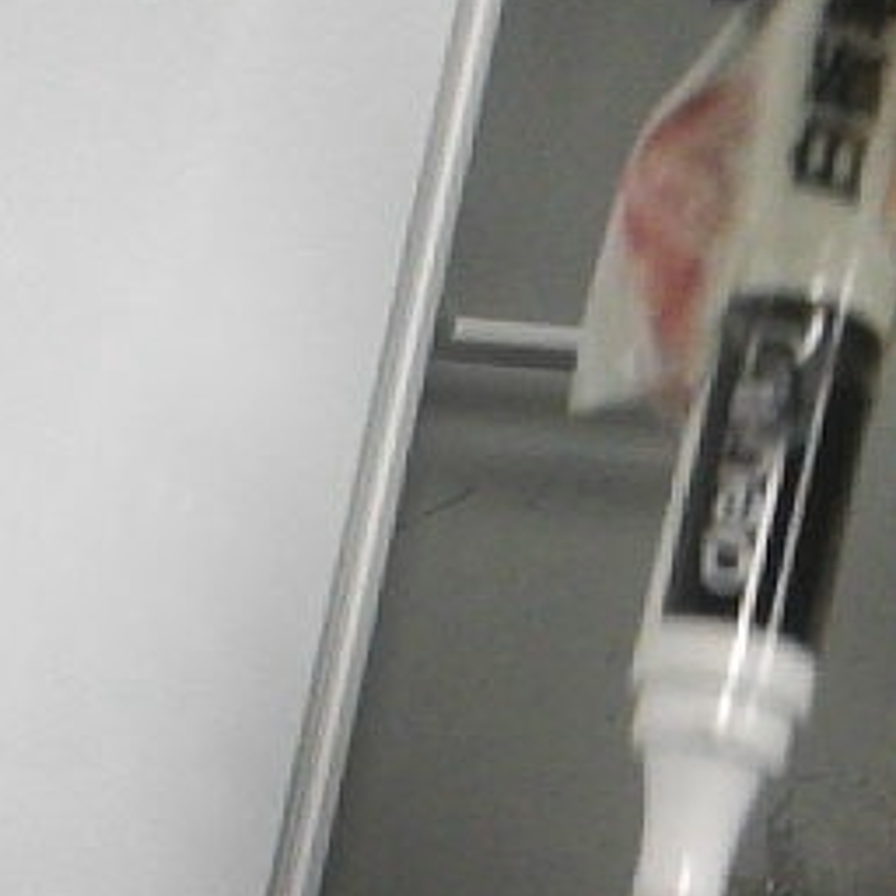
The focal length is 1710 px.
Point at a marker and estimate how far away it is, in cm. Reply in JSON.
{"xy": [855, 29], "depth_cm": 15.0}
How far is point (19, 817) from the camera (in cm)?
39.6
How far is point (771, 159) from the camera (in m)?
0.15
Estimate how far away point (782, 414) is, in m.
0.14
